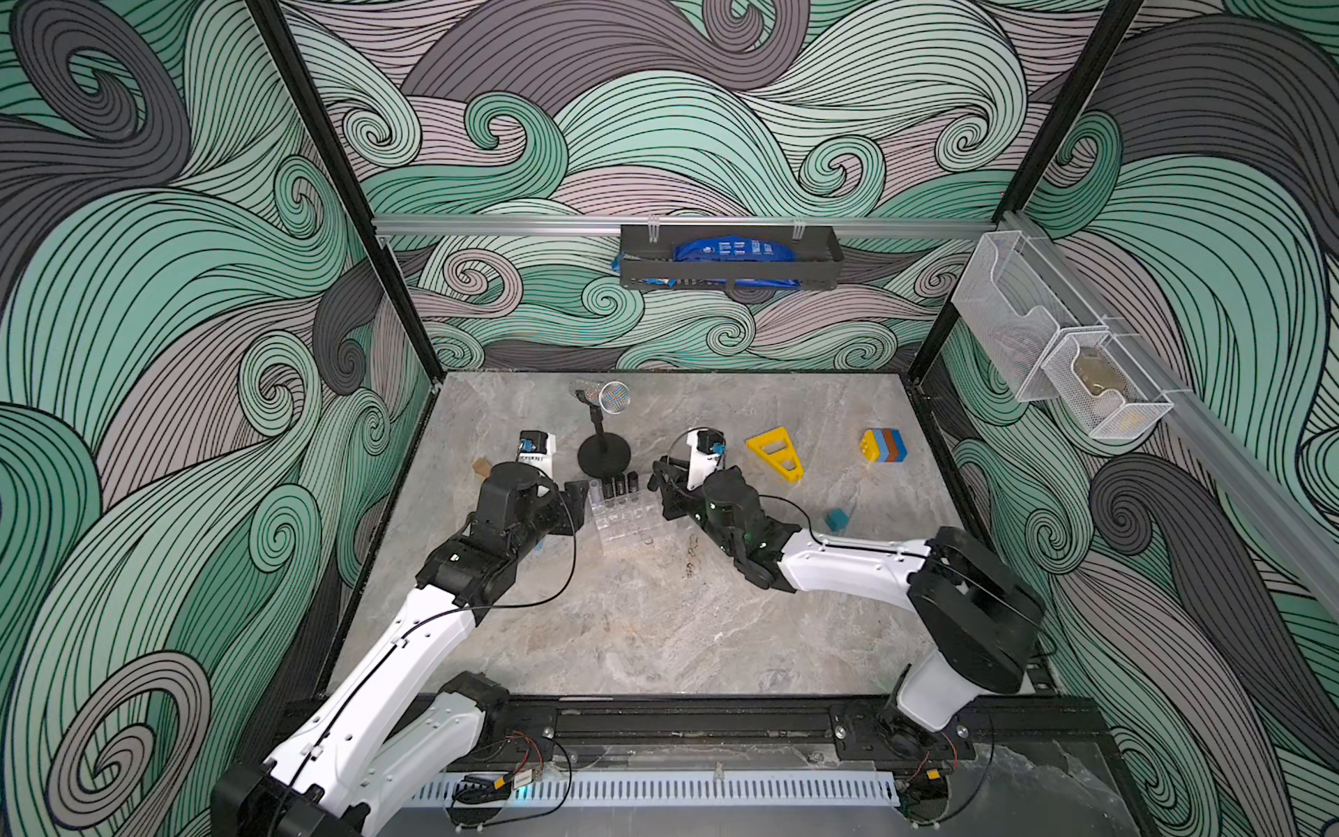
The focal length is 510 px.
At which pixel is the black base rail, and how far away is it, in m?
(528, 725), 0.736 m
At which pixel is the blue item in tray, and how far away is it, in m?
(721, 249), 0.945 m
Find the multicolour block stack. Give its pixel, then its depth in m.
(875, 444), 1.065 m
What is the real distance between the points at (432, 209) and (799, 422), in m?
0.87
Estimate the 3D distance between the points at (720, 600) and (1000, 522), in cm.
58.1
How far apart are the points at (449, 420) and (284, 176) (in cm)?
53.5
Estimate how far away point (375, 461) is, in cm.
101.8
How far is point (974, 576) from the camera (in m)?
0.51
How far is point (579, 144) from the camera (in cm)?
87.9
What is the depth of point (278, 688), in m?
0.75
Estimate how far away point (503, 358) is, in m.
1.26
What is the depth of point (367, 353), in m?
0.99
